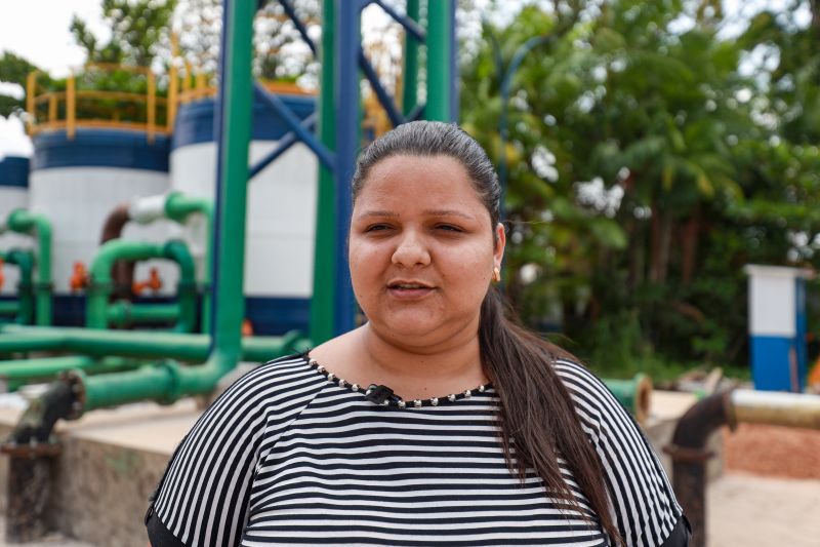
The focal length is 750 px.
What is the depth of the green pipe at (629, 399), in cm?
405.9
